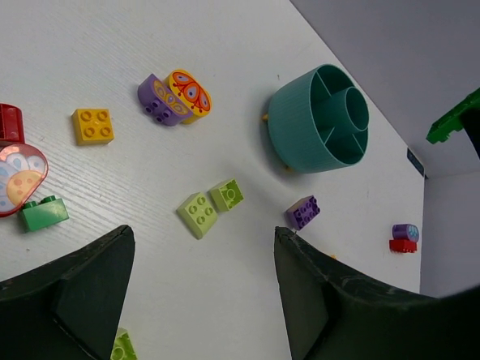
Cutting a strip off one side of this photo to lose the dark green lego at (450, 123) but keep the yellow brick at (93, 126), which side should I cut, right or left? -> right
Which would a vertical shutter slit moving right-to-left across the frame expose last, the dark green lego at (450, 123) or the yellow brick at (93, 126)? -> the yellow brick
